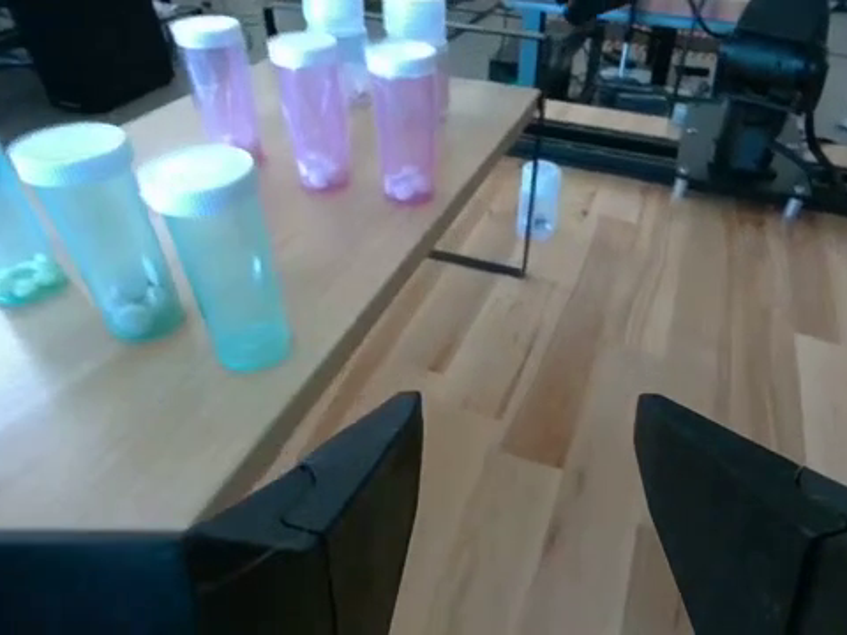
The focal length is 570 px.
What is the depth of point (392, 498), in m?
0.080
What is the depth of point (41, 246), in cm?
19.5
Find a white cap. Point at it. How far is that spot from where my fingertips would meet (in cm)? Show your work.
Where the fingertips would meet: at (540, 422), depth ≈ 11.0 cm
White cap: at (194, 182), depth ≈ 13.6 cm
Ahead = object depth - fingertip depth = 13.6 - 11.0 = 2.6 cm
Right of the fingertips ≈ -8.0 cm
Down from the fingertips ≈ -5.2 cm
Distance = √(ahead² + right² + down²) = √(2.6² + (-8.0)² + (-5.2)²) = 9.9 cm
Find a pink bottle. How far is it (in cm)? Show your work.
Location: (300, 52)
Opposite edges: (285, 116), (347, 103)
Span in the image = √((347 - 285)² + (116 - 103)²) = 63 px
Actual span ≈ 2.6 cm
Distance = focal length × actual span / span in the image = 570 × 2.6 / 63 = 23.5 cm
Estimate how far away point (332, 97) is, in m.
0.235
